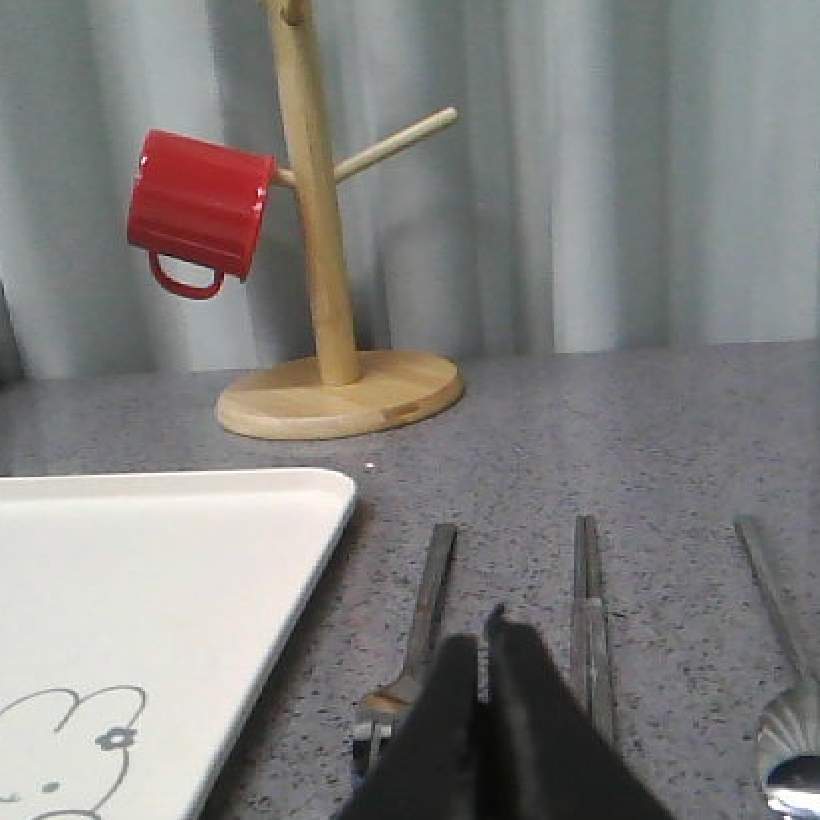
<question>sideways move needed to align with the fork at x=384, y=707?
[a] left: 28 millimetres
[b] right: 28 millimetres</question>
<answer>[a] left: 28 millimetres</answer>
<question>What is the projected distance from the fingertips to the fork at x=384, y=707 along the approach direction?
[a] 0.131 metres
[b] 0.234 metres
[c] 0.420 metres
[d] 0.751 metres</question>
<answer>[a] 0.131 metres</answer>
